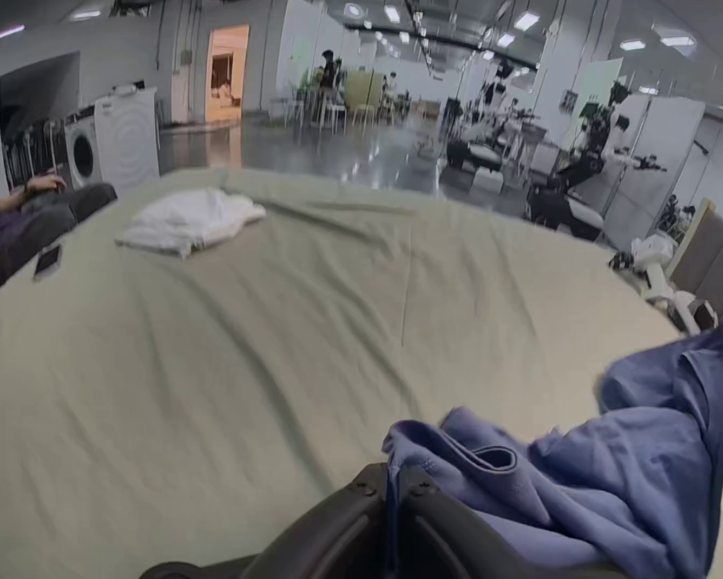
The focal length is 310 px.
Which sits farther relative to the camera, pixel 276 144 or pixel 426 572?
pixel 276 144

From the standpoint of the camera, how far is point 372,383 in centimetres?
31.0

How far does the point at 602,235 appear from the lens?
104.94 inches

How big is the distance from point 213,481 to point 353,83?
274.09 inches

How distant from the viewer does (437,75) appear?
5.218 m

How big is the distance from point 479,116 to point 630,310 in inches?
141.55

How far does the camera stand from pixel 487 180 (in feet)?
9.988

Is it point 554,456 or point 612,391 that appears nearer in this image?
point 554,456

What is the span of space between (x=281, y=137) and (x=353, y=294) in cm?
455.2

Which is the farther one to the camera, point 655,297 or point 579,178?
point 579,178

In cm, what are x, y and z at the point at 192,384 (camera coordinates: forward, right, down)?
(28.4, -18.1, 9.2)

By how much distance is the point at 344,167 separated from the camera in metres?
3.069

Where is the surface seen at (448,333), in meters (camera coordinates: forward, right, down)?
(0.387, 0.114, 0.057)

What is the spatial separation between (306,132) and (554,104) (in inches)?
165.80

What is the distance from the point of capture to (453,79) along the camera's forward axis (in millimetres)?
5158

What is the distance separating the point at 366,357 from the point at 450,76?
6.759 meters

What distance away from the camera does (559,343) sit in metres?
0.399

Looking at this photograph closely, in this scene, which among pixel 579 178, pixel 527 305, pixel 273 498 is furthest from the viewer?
pixel 579 178

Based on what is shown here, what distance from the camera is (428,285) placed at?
1.548 feet

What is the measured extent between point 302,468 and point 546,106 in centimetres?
608.9

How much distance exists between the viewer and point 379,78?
5470mm

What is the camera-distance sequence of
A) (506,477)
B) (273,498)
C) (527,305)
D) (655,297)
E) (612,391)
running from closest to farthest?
(506,477) < (273,498) < (612,391) < (527,305) < (655,297)

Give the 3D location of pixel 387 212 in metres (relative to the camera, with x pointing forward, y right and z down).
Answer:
(0.705, 0.057, -0.182)
